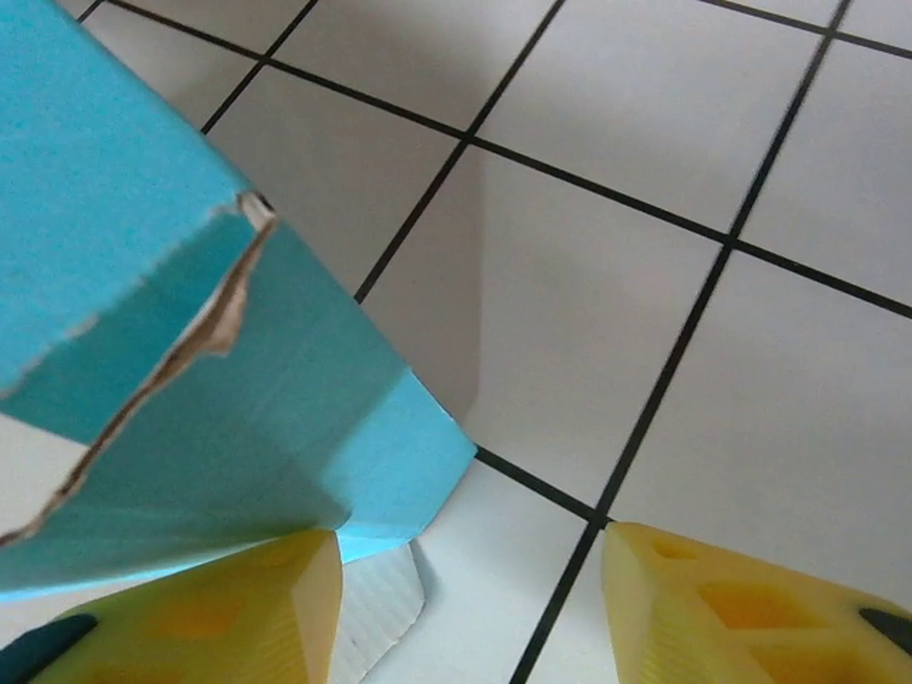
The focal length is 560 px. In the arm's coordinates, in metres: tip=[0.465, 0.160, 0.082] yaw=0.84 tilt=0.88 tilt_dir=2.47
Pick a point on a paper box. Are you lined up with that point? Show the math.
Paper box: at (292, 405)
Spot straight below the gripper: (487, 572)
Offset right in the image ≈ -0.018 m
Offset up in the image ≈ 0.015 m
Image right, in the arm's axes = (cos(yaw), sin(yaw)) = (cos(0.84), sin(0.84)) = (0.667, 0.745)
Image up, in the arm's axes = (-sin(yaw), cos(yaw)) = (-0.745, 0.667)
Move = offset right × image right + offset up × image up = -0.018 × (0.667, 0.745) + 0.015 × (-0.745, 0.667) = (-0.023, -0.003) m
Goal = tip + move = (0.465, 0.160) + (-0.023, -0.003) = (0.442, 0.157) m
Distance to move = √((-0.023)² + (-0.003)²) = 0.023 m
Lined up (within 0.02 m)? 0.023 ≥ 0.02, so no
